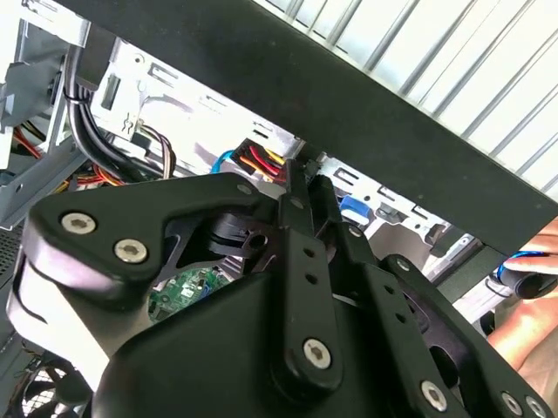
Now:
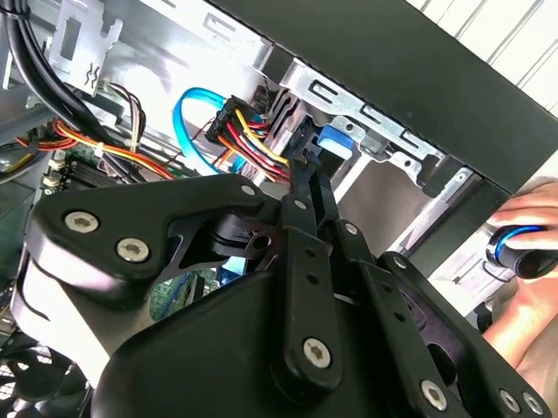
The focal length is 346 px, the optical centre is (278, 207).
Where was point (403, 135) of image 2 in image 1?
[414, 209]
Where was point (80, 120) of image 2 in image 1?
[122, 171]
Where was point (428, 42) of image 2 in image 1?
[438, 141]
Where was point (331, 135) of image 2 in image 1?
[351, 204]
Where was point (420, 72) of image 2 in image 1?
[431, 164]
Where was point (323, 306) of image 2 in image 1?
on the gripper
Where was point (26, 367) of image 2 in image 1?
[63, 373]
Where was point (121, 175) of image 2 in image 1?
hidden
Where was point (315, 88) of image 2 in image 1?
[339, 174]
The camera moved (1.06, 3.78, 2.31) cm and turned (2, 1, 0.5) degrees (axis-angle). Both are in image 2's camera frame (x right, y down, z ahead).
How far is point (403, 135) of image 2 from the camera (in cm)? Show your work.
Match in image 1: (414, 209)
Lens distortion: small
With the camera's turn undone = (414, 209) rotated by (-2, -1, -0.5) degrees = (407, 220)
Disparity in y = 220 − 135 = 85 px
Pixels from centre = 220 − 207 = 13 px
Depth = (focal length × move down − pixels from centre × move ahead) ÷ disparity = (346 × 3.78 − 13 × 2.31) ÷ 85 = (1307.88 − 30.03) ÷ 85 = 1277.85 ÷ 85 = 15.0 cm
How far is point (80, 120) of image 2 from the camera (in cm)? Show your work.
Match in image 1: (122, 171)
Lens distortion: small
With the camera's turn undone = (122, 171) rotated by (-2, -1, -0.5) degrees = (115, 184)
Disparity in y = 184 − 120 = 64 px
Pixels from centre = 184 − 207 = -23 px
Depth = (focal length × move down − pixels from centre × move ahead) ÷ disparity = (346 × 3.78 − (-23) × 2.31) ÷ 64 = (1307.88 − (-53.13)) ÷ 64 = 1361.01 ÷ 64 = 21.3 cm
